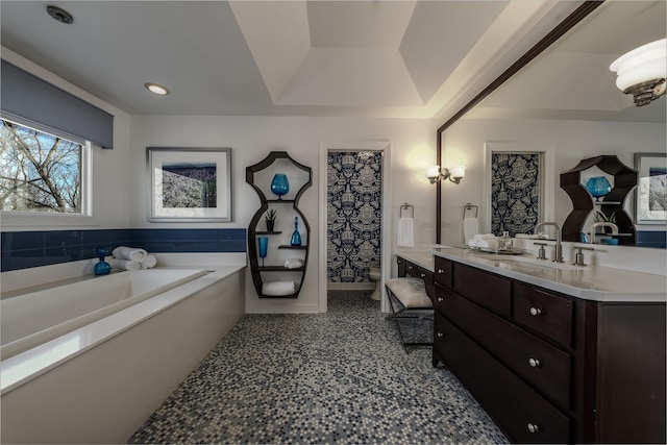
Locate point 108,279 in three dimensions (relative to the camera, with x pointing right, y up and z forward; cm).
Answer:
(-191, -49, 194)

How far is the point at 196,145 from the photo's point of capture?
8.37 ft

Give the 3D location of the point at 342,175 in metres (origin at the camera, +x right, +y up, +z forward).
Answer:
(0.15, 0.77, 3.75)

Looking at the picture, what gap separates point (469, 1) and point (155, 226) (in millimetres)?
3348

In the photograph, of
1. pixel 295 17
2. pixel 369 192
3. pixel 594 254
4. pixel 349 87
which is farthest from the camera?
pixel 369 192

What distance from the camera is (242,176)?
2.58m

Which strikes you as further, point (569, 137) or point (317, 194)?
point (317, 194)

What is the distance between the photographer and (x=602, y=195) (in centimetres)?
109

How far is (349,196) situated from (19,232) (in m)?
3.32

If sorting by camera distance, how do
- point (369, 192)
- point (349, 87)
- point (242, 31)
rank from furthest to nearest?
1. point (369, 192)
2. point (349, 87)
3. point (242, 31)

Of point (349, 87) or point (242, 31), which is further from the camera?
point (349, 87)

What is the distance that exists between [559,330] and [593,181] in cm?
84

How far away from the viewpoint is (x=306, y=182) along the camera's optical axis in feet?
8.46

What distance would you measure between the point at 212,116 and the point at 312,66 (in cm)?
125

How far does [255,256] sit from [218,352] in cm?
98

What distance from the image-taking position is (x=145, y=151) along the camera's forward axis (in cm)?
253

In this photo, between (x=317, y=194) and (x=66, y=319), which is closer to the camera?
(x=66, y=319)

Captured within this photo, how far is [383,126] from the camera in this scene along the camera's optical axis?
2.61m

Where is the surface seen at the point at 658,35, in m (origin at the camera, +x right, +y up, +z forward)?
(1.21, 0.70, 0.86)

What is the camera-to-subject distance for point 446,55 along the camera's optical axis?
1.77 m

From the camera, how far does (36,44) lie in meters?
1.47

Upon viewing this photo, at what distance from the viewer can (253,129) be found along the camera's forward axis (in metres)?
2.58

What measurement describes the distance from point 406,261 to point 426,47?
188 cm
